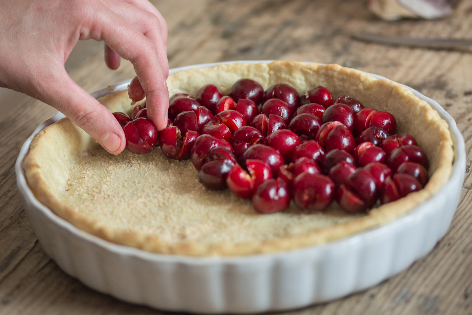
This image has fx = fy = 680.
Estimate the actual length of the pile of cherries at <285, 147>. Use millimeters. Roughly 200 mm at its longest.
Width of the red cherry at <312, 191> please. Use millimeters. 24 mm wide.
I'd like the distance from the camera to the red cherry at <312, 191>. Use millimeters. Close to 383 mm.
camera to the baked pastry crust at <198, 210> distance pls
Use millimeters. 397 mm from the camera.
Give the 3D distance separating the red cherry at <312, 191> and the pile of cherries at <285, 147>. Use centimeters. Straight line: 5.2 cm.
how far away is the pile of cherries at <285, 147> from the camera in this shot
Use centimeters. Looks like 42.7 cm.
